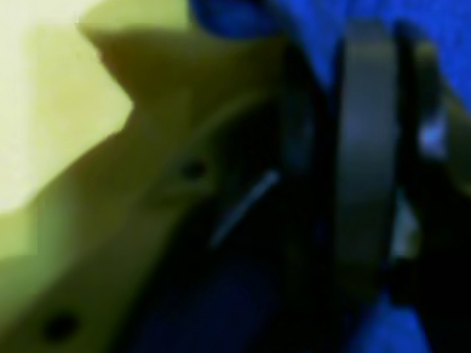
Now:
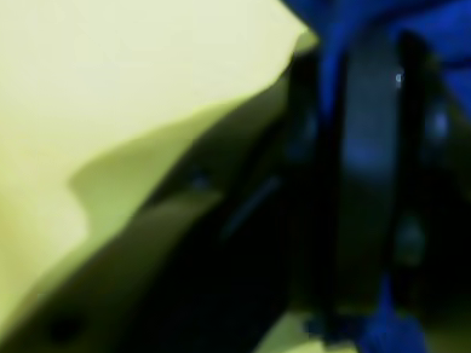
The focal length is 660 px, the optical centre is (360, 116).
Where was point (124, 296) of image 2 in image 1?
on the gripper
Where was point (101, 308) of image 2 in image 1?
on the gripper
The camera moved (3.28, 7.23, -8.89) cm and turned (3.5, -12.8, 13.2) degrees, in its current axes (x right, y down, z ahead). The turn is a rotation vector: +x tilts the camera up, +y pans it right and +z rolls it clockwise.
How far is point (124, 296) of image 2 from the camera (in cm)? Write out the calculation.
In image 1: it moves with the camera, so can't triangulate
Depth by eye: about 6.6 cm
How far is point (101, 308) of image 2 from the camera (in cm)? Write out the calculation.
In image 1: it moves with the camera, so can't triangulate
Depth by eye: about 6.5 cm
